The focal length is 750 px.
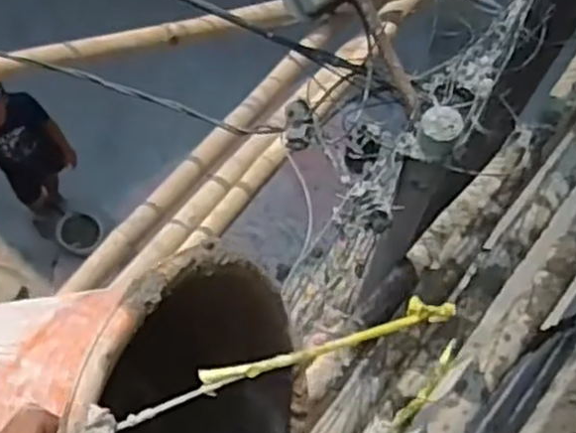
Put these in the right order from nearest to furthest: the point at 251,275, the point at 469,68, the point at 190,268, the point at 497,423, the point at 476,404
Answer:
the point at 190,268, the point at 251,275, the point at 469,68, the point at 476,404, the point at 497,423

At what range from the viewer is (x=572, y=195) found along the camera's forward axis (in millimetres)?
1494

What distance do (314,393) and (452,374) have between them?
0.242 m

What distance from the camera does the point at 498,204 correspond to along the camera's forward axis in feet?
4.751

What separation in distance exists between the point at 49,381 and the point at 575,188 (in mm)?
1289

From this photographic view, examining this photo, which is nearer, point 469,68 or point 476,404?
point 469,68

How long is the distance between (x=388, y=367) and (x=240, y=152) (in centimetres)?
51.7

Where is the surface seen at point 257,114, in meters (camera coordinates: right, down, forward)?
(-0.067, -0.218, 1.600)

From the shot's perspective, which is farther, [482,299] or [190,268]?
[482,299]

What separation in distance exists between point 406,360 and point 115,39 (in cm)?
88.4

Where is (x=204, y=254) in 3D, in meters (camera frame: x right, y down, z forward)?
(-0.052, 0.024, 0.466)

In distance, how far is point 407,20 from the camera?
174.2 cm

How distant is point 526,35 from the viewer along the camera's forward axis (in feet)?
4.390

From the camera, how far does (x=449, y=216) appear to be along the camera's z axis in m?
1.536

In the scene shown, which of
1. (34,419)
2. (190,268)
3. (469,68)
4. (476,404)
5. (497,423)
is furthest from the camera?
(497,423)

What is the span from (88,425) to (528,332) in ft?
3.738

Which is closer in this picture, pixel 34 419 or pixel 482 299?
pixel 34 419

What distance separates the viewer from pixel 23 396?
1.368 feet

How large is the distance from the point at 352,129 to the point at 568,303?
106.4cm

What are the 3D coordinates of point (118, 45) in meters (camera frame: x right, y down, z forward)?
(-0.366, -0.370, 1.578)

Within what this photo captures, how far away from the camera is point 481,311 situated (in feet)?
4.633

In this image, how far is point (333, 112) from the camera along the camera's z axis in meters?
1.183

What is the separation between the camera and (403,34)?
70.14 inches
